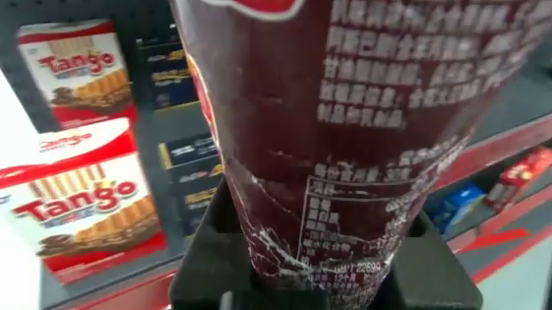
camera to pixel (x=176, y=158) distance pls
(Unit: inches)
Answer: 11.4 inches
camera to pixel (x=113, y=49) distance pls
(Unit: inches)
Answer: 16.0 inches
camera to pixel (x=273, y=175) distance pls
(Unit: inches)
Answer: 2.2 inches
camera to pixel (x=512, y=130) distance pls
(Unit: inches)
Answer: 23.2 inches
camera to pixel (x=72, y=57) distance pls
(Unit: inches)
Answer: 15.2 inches
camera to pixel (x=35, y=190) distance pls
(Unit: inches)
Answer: 9.1 inches
